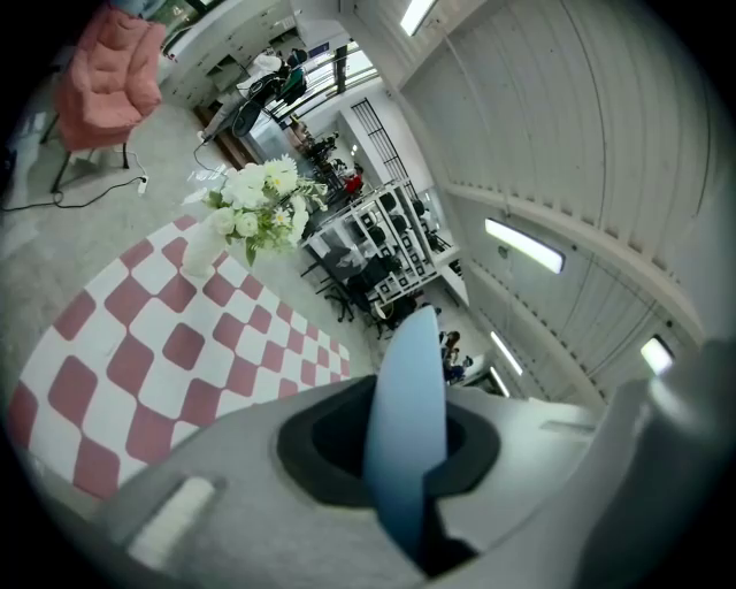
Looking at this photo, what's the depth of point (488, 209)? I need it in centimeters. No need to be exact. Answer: Around 232 centimeters.
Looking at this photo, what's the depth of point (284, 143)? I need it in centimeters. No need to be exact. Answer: Around 337 centimeters.
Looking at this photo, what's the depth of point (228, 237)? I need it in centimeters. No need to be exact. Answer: Around 24 centimeters.
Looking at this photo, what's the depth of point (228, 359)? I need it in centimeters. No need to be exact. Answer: Around 30 centimeters.
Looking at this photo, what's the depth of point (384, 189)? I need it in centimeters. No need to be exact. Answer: Around 241 centimeters.
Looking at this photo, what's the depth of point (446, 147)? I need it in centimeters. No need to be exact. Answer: Around 224 centimeters.
